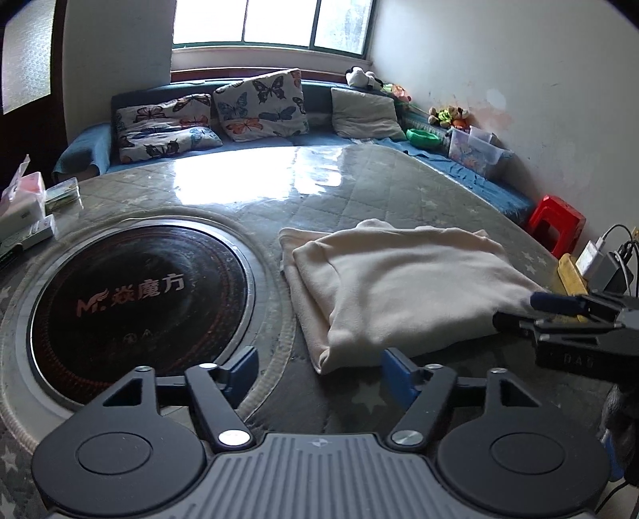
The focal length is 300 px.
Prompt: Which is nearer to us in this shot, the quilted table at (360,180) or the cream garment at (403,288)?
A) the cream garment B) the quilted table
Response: A)

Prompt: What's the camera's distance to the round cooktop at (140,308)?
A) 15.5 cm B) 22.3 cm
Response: B)

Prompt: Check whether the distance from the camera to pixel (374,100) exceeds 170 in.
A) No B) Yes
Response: A)

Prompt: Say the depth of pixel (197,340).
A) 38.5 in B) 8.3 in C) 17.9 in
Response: B)

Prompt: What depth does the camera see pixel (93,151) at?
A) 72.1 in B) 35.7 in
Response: B)

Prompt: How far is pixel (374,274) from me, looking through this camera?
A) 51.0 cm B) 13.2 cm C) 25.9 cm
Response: C)

